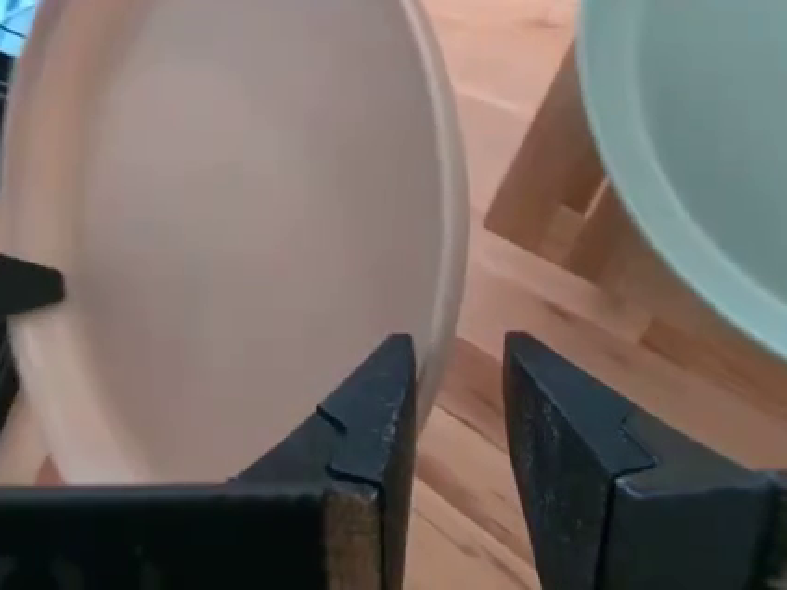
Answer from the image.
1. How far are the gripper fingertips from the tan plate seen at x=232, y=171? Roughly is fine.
~10 centimeters.
